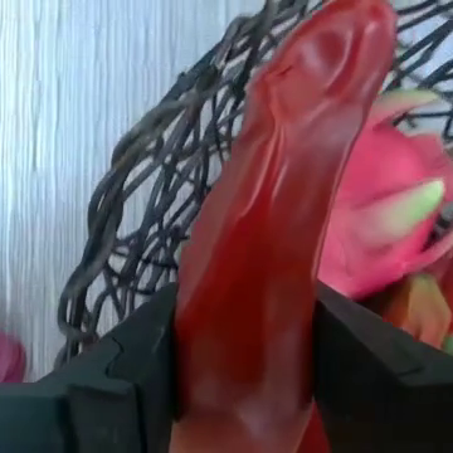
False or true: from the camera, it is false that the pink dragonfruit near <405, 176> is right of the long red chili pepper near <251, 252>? False
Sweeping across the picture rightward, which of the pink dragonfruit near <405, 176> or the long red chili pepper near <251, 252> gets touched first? The long red chili pepper
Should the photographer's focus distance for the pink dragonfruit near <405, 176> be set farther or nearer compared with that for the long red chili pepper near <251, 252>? Farther
